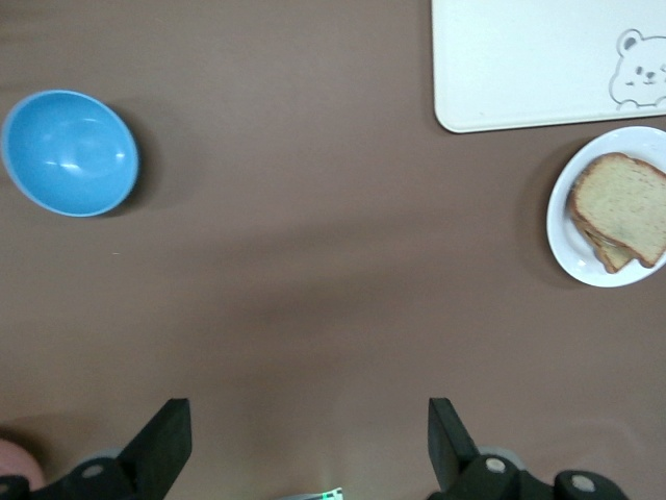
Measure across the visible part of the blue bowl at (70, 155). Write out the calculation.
Physical size: about 13.4 cm
Edges: (26, 195), (111, 110)
Apparent size = sqrt((111 - 26)^2 + (195 - 110)^2) = 120 px
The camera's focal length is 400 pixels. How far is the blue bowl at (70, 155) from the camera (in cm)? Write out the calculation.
Distance from the camera = focal length * physical size / apparent size = 400 * 13.4 / 120 = 44.7 cm
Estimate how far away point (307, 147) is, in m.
0.515
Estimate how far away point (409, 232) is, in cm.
55.9
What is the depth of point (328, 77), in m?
0.497
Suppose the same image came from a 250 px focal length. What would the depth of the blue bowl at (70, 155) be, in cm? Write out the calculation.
Distance from the camera = focal length * physical size / apparent size = 250 * 13.4 / 120 = 27.9 cm
